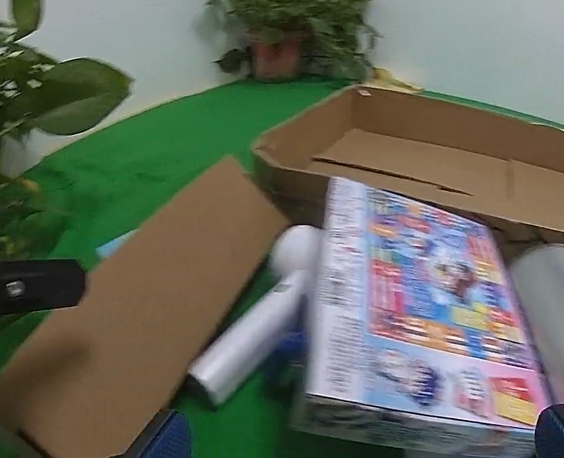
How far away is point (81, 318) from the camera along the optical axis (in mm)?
235

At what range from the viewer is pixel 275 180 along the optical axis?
39.9 centimetres

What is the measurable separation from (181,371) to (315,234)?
0.512 ft

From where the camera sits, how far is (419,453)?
199 mm

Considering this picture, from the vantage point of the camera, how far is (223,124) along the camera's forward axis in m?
0.808

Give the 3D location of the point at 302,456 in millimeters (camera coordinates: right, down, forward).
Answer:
(9, 141, 234)

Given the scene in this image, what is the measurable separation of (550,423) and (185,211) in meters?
0.300

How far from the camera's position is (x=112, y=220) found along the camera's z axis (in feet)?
1.624

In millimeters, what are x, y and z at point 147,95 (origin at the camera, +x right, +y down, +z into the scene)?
(-341, -336, 976)

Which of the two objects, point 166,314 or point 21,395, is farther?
point 166,314

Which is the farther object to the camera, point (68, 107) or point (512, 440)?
point (68, 107)

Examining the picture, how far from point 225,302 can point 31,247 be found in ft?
0.945

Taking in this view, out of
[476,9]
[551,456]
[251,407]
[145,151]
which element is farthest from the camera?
[476,9]

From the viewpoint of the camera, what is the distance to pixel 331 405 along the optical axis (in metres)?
0.169

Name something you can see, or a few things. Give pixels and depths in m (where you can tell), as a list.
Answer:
- colourful printed flat carton [422,306]
- open shallow cardboard tray [496,157]: 0.606 m
- long plain brown cardboard box [137,319]: 0.262 m

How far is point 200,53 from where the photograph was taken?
1.078 m

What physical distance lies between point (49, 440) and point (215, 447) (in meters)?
0.109

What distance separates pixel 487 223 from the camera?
12.46 inches
